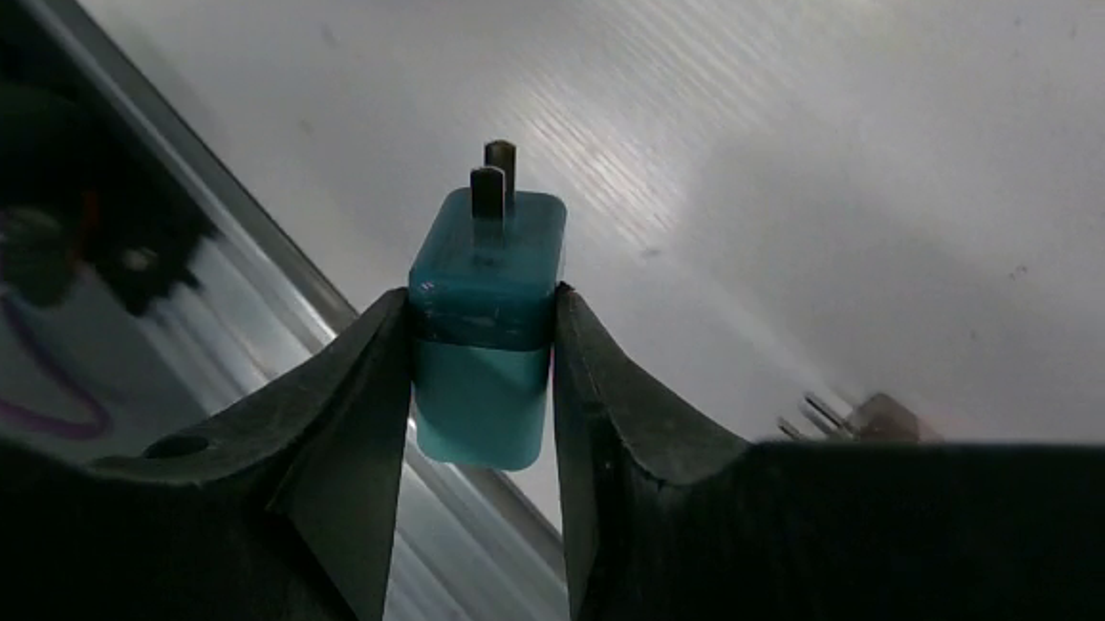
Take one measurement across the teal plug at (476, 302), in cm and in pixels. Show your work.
Real size ~ 2.5 cm
Opposite edges: (409, 295), (553, 311)
Size in pixels = sqrt((553 - 409)**2 + (311 - 295)**2) = 145 px
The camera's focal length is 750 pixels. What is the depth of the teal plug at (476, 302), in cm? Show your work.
Depth = focal length * real size / size in pixels = 750 * 2.5 / 145 = 12.9 cm
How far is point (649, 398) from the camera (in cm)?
9.1
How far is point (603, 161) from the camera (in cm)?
26.4
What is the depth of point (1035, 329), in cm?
21.3
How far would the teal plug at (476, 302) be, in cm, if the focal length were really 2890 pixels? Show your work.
Depth = focal length * real size / size in pixels = 2890 * 2.5 / 145 = 49.8 cm
